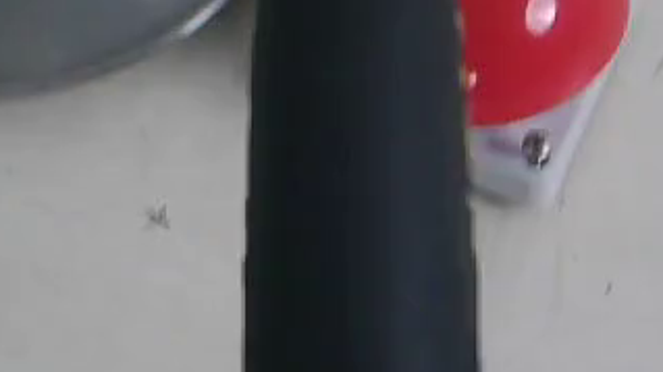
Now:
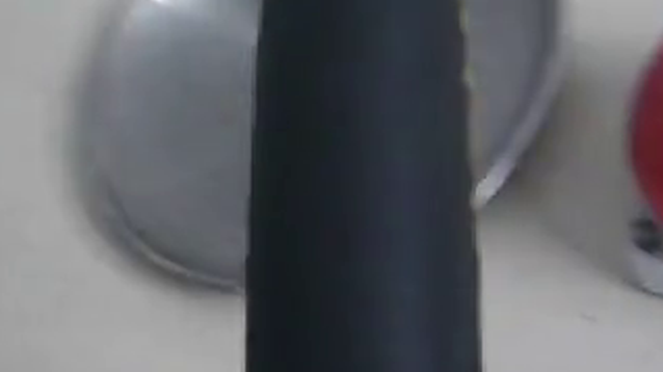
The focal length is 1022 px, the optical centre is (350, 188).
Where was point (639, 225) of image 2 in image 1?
hidden
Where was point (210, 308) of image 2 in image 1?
out of view
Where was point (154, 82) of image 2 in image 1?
out of view
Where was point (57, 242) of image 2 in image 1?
out of view
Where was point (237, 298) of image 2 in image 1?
out of view
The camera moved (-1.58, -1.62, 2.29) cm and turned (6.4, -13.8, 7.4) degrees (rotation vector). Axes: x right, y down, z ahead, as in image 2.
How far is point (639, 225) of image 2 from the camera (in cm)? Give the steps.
Same point in image 1: hidden, so can't triangulate
Estimated depth ≈ 29.5 cm
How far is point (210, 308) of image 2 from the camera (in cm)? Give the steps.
Same point in image 1: out of view, so can't triangulate
Estimated depth ≈ 37.3 cm
